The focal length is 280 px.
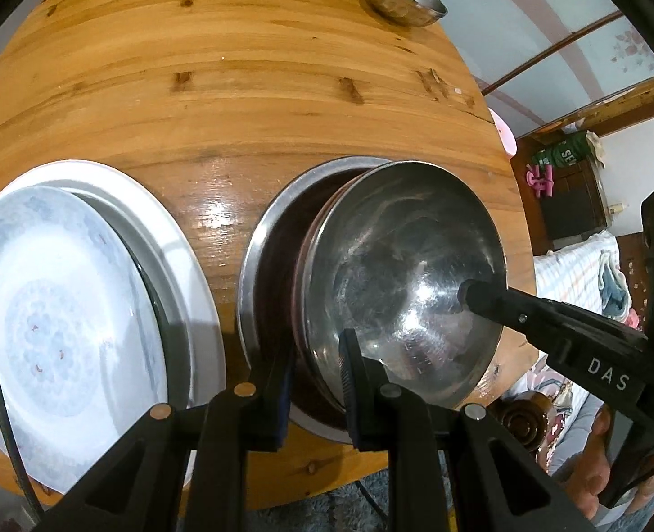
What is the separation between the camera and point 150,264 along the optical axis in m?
0.121

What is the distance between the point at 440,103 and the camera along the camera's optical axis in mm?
251

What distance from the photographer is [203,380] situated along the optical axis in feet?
0.409

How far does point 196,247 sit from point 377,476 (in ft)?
0.732

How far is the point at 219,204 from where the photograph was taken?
15.6cm

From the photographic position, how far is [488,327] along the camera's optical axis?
0.141 m

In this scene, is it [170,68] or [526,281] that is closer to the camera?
[170,68]

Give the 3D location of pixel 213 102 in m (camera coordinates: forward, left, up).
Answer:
(0.159, 0.079, 0.117)

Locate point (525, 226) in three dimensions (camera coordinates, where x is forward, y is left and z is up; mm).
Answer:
(287, -257, 50)

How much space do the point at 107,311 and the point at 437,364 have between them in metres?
0.184

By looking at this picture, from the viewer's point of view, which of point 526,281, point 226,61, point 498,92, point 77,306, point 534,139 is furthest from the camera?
point 534,139

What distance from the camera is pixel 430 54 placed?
26.7 centimetres

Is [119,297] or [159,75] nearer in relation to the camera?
[119,297]

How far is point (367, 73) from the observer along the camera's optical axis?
215mm

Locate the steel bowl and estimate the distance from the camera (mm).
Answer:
[405, 278], 148 mm

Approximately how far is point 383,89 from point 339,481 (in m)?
0.336

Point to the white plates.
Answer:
[59, 305]

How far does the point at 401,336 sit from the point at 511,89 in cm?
147.6

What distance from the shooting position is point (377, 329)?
143mm
